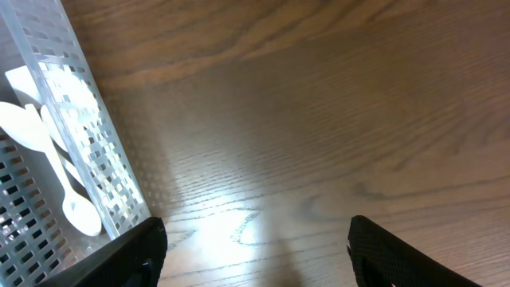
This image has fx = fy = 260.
finger-to-soft glare located at (232, 227) gap: 10 inches
